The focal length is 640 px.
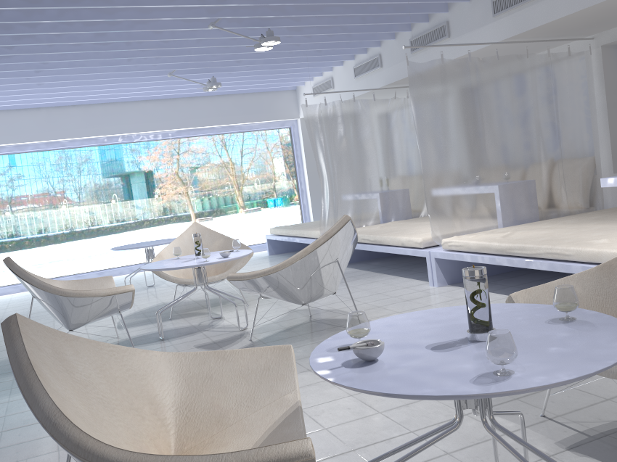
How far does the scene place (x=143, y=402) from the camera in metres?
1.92

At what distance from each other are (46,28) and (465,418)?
14.8ft

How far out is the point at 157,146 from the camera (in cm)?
1113

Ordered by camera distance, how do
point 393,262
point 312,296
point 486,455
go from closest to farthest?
point 486,455, point 312,296, point 393,262

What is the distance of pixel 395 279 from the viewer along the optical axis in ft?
19.4

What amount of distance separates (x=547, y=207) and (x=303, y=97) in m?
5.05

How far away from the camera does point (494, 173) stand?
5529mm

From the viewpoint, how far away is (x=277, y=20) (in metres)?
5.94

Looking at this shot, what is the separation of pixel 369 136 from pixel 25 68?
3.71 meters

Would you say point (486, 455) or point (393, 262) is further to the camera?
point (393, 262)

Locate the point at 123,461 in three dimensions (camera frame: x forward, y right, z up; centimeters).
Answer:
(131, -37, -46)

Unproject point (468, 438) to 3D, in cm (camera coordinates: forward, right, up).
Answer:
(233, 58, -75)

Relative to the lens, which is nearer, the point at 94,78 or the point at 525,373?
the point at 525,373

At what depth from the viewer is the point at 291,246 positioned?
373 inches

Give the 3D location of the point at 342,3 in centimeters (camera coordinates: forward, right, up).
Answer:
(545, 29, 193)

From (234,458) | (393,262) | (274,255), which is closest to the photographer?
(234,458)

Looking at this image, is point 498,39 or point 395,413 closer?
point 395,413

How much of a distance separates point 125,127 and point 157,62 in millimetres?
2514

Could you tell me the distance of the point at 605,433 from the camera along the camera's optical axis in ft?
7.28

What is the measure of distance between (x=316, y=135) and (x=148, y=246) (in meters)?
2.22

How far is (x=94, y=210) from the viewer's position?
10778 mm

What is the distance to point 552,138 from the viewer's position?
5.75 m

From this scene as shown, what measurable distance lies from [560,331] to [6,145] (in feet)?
28.5
